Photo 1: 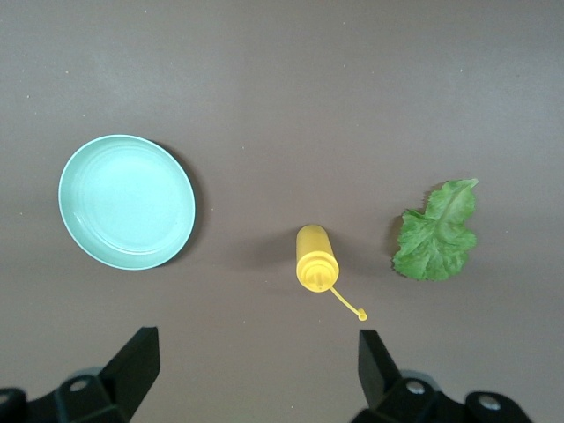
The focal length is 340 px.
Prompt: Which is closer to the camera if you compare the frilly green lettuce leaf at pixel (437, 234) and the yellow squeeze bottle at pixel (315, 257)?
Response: The yellow squeeze bottle.

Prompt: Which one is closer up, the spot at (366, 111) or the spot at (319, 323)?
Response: The spot at (366, 111).

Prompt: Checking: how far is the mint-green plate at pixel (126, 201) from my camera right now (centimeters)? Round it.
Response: About 51 cm.

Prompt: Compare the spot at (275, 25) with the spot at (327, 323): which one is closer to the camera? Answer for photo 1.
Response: The spot at (275, 25).

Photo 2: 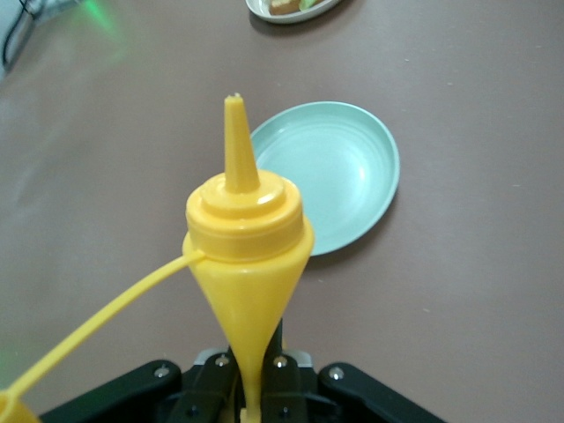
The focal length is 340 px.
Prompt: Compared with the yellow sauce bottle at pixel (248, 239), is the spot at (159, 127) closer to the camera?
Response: No.

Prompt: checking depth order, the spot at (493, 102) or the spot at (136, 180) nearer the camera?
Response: The spot at (493, 102).

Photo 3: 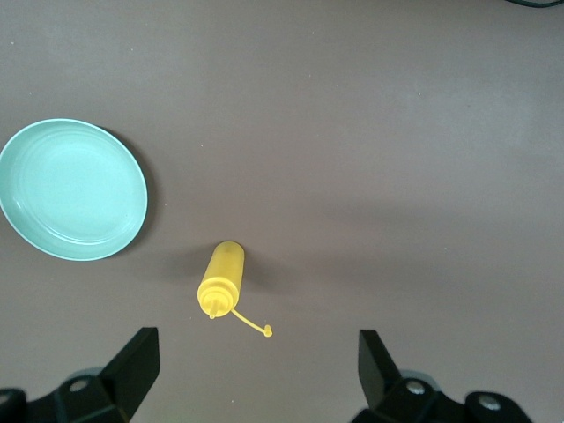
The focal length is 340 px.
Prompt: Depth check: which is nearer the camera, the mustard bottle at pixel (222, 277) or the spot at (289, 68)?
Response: The mustard bottle at pixel (222, 277).

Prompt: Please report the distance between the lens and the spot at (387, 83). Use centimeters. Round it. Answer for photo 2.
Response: About 43 cm.

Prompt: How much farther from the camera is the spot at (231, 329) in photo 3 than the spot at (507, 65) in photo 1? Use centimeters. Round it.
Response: 11 cm.

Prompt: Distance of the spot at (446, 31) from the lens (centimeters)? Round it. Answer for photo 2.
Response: About 43 cm.

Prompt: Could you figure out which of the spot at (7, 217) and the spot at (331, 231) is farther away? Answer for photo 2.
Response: The spot at (7, 217).

